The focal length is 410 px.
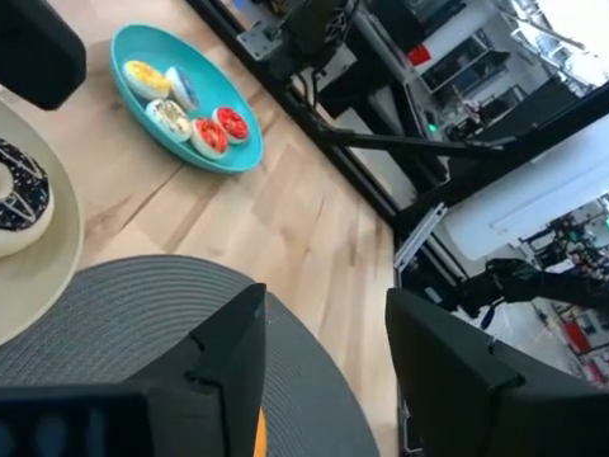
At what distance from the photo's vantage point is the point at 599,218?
136.25 inches

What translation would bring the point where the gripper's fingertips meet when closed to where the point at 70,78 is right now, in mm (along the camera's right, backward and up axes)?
(-89, -31, 72)

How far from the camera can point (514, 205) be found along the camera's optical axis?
3.10 meters

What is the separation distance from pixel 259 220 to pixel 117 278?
0.673ft

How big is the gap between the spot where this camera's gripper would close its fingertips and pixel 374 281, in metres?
0.54

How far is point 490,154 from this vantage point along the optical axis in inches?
28.63

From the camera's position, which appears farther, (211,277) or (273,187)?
(273,187)

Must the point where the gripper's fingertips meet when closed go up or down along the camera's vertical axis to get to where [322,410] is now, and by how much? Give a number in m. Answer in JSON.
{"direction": "down", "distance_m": 0.152}

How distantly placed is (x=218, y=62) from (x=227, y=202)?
0.912ft

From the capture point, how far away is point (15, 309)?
0.738ft

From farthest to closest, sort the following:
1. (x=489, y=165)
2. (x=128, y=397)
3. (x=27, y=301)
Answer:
(x=489, y=165), (x=27, y=301), (x=128, y=397)

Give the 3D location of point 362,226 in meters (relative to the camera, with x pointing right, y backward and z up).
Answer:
(0.098, -0.708, 0.003)

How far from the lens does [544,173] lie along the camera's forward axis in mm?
3067

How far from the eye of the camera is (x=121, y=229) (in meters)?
0.32

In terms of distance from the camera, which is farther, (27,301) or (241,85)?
(241,85)

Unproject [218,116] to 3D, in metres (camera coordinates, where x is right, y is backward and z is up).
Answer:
(-0.102, -0.484, 0.133)

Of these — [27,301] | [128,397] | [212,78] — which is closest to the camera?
[128,397]

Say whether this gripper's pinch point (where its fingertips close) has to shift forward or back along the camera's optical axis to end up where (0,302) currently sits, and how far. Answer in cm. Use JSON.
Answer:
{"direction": "forward", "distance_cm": 11.2}

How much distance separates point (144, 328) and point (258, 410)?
0.23 m

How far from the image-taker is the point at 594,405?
44mm

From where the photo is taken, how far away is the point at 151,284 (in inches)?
12.37

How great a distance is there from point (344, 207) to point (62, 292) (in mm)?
493

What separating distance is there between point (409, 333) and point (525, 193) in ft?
11.30

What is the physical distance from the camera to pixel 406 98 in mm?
1071

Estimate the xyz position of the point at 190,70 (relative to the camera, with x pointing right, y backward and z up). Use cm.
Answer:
(-14.4, -51.5, 19.9)

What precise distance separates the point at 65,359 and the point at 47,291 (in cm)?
4.2

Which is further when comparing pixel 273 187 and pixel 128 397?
pixel 273 187
